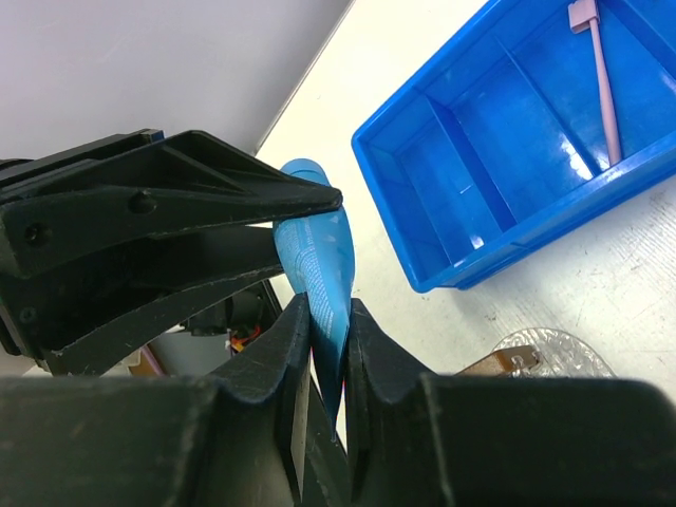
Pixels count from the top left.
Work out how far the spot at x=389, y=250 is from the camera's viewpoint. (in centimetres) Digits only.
52.1
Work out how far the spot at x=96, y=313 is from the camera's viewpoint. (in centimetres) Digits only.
15.6
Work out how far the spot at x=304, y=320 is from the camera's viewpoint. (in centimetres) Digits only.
11.6
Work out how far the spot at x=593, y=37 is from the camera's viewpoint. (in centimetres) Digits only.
36.6
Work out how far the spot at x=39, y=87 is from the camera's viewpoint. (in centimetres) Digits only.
56.6
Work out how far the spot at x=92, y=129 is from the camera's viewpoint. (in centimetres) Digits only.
64.5
